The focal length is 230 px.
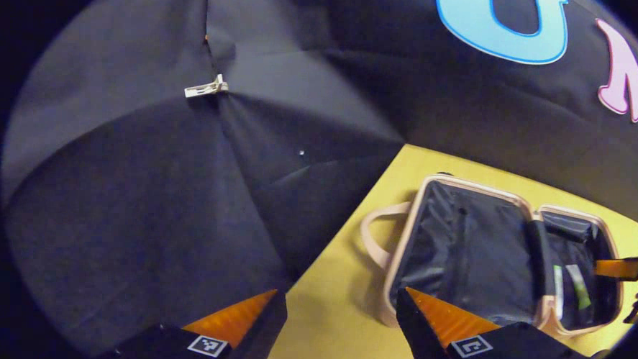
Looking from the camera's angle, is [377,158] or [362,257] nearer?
[362,257]

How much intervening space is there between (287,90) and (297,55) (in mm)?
93

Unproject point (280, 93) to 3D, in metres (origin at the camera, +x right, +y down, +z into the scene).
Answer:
(-0.087, -0.205, 0.461)

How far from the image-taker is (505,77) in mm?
300

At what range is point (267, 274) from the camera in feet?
1.866

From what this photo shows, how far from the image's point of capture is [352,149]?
0.583 meters

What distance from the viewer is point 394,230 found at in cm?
35.9

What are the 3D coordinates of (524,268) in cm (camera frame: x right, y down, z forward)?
(29.2, 14.6, 21.1)

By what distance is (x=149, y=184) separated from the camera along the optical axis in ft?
1.046

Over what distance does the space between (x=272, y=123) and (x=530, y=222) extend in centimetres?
54.7

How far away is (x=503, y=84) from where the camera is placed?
1.033 feet

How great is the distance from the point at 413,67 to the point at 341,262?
44.5cm

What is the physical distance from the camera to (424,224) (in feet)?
1.017

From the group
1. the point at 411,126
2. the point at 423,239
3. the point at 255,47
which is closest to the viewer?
the point at 423,239

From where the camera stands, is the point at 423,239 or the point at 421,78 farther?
the point at 421,78

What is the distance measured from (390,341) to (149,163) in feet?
1.523

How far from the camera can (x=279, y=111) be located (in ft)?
1.567

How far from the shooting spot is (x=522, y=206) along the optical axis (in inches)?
11.59

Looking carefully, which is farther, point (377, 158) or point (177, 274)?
point (377, 158)

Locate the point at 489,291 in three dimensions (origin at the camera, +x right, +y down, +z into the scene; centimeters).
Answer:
(21.2, 16.3, 20.3)

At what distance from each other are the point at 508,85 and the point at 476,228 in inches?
13.04

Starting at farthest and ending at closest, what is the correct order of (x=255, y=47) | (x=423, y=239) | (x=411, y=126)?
(x=411, y=126) > (x=255, y=47) > (x=423, y=239)

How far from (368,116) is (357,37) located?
0.225 meters
